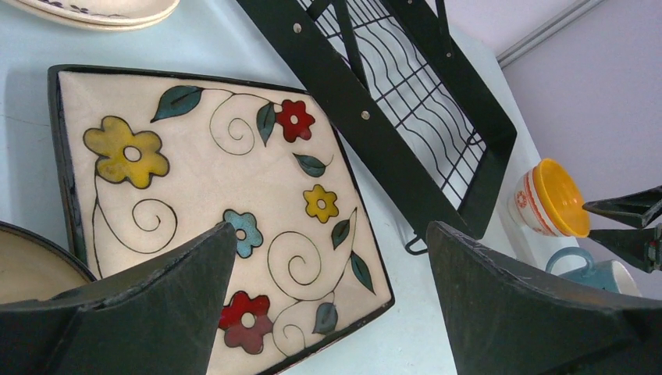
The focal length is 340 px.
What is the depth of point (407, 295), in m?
0.325
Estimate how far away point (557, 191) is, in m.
0.511
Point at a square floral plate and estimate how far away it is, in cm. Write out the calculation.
Position in the image: (189, 151)
Edges: (74, 249), (345, 159)
Size in the image = √((345 − 74)² + (249 − 159)²) = 286 px
Physical size ≈ 21.5 cm
Distance = focal length × physical size / size in the image = 340 × 21.5 / 286 = 25.6 cm
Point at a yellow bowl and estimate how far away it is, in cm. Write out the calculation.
Position in the image: (559, 194)
Edges: (542, 161), (580, 237)
Size in the image = √((580 − 542)² + (237 − 161)²) = 85 px
Physical size ≈ 12.1 cm
Distance = focal length × physical size / size in the image = 340 × 12.1 / 85 = 48.4 cm
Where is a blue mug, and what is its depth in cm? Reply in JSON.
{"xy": [603, 275], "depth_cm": 40.6}
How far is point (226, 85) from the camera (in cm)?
26.7
